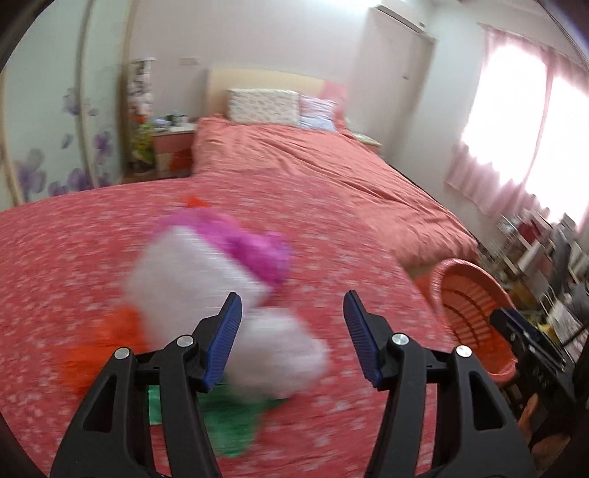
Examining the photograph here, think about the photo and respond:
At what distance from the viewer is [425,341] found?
233 mm

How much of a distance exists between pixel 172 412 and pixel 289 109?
2305 millimetres

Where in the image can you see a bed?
[313, 173]

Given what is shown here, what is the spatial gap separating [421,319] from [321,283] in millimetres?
150

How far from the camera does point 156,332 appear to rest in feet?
0.472

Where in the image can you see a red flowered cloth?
(55, 257)

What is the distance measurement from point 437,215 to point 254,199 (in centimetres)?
113.2

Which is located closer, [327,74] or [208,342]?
[208,342]

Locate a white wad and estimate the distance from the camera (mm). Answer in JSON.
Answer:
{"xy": [272, 349], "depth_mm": 140}

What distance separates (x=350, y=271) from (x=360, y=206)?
767 millimetres

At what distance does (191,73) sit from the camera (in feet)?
5.207

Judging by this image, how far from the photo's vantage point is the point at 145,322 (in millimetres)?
150

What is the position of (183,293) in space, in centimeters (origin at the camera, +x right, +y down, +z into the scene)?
(-8.0, 3.9, 14.8)

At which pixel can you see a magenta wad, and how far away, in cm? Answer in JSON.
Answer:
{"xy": [250, 243], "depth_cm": 21.9}

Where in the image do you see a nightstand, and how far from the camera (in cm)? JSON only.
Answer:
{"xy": [173, 143], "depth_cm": 167.5}

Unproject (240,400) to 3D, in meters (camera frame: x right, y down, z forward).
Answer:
(-0.043, 0.131, 0.148)

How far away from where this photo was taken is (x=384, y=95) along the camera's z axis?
2360mm

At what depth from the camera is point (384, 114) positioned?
254.8 centimetres

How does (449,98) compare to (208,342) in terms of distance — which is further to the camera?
(449,98)

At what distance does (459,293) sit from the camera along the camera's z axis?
0.425 meters

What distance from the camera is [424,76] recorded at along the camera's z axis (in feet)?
6.950

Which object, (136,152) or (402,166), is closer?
(136,152)
